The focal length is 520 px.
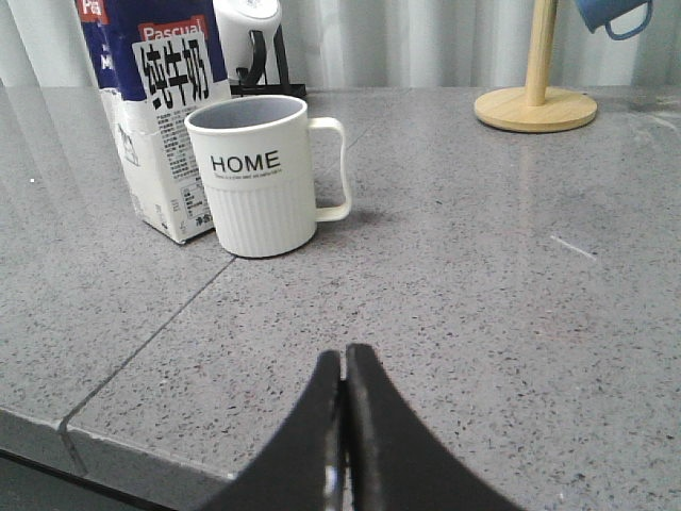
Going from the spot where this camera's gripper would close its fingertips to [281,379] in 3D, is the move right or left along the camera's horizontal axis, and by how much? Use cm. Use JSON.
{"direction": "left", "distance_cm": 3.2}

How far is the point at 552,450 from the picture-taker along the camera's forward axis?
219mm

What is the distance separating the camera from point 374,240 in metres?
0.383

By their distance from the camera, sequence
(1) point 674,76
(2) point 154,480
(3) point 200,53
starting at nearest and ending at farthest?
(2) point 154,480
(3) point 200,53
(1) point 674,76

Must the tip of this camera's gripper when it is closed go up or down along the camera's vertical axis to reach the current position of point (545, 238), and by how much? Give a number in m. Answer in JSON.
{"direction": "up", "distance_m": 0.035}

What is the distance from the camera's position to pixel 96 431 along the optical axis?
0.822 ft

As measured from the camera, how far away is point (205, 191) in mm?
368

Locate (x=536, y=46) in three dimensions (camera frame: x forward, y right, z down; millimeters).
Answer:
(550, 207, -205)

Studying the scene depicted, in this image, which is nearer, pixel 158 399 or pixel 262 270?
pixel 158 399

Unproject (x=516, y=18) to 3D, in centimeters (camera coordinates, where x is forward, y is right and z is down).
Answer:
(67.1, 22.8, -28.5)

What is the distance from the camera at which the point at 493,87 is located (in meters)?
0.715

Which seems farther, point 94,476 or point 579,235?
point 579,235

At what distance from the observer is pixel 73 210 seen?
0.478 meters

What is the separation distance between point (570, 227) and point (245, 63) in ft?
1.398

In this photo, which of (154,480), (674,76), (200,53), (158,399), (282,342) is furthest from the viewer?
(674,76)

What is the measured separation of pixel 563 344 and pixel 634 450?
0.066 m

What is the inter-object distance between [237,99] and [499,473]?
28.9cm

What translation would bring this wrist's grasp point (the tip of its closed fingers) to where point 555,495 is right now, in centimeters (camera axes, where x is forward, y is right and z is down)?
(8.6, 8.1, 6.5)

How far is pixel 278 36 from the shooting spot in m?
0.671

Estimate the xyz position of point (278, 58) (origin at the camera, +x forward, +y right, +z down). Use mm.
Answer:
(692, -78, -244)

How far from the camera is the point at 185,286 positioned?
352mm

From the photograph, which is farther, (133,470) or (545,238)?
(545,238)

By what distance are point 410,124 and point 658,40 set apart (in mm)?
349

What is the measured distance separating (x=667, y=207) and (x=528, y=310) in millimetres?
171

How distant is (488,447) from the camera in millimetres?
224

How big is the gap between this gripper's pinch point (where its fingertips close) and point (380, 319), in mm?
188

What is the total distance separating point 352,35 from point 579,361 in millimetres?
628
